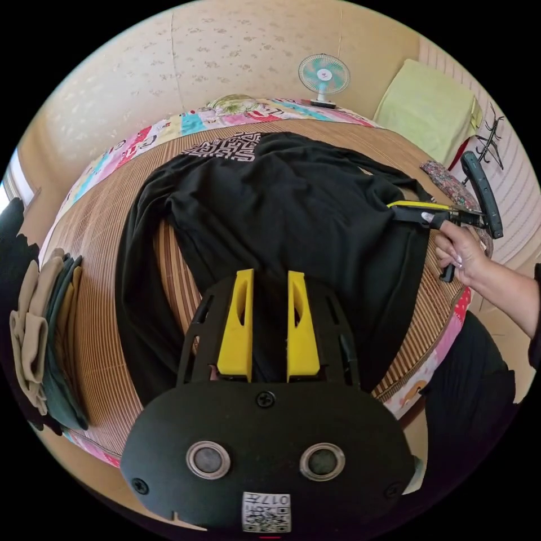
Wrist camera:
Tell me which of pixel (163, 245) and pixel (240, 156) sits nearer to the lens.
pixel (163, 245)

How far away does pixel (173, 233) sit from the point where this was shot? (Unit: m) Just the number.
0.223

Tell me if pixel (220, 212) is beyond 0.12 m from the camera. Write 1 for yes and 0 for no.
1

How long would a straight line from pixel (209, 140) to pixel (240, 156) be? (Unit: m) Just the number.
0.235

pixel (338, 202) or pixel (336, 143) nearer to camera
pixel (338, 202)

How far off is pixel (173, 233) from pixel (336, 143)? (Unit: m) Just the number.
0.578

